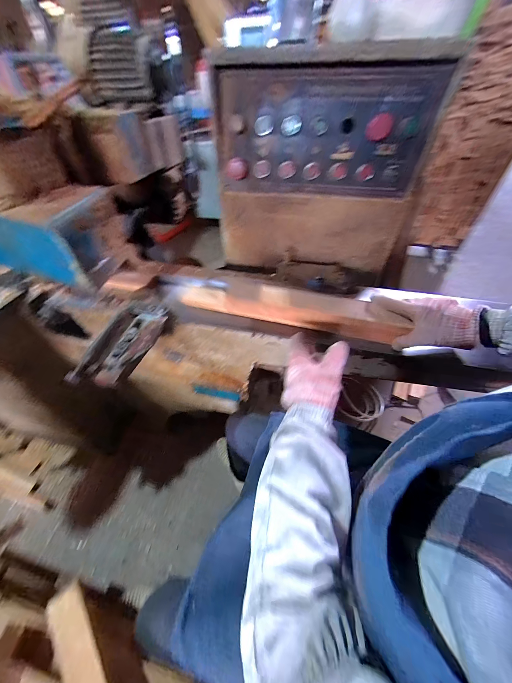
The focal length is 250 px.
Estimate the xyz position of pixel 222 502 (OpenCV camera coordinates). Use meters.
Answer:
(-0.146, 0.690, 1.046)

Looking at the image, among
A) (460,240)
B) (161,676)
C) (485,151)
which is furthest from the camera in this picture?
(460,240)

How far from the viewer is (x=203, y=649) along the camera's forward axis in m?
0.39

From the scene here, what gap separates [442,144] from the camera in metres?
1.48

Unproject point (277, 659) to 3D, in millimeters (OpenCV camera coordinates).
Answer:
(16, 245, 189)

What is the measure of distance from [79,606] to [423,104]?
1.10m

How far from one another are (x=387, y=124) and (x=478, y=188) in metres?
1.96

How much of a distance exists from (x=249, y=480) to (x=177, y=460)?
2.327ft

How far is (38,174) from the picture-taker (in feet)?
1.67

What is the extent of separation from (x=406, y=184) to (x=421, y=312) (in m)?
0.29

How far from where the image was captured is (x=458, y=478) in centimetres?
19.4

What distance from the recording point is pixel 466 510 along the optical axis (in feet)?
0.56

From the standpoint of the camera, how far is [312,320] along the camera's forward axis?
500 mm

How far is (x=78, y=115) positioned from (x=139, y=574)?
1380mm

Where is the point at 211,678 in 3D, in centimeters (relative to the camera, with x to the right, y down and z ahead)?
(-7.0, 53.1, 38.3)

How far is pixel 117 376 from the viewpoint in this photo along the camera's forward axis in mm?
465

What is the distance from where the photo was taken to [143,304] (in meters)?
0.60

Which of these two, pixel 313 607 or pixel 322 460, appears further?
pixel 322 460

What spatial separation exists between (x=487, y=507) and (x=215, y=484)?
1110 mm

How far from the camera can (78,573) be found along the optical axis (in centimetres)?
83.6

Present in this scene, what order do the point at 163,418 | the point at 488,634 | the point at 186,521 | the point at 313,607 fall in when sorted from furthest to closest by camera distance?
1. the point at 163,418
2. the point at 186,521
3. the point at 313,607
4. the point at 488,634

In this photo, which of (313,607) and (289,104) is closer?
(313,607)

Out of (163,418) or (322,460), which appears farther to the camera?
(163,418)
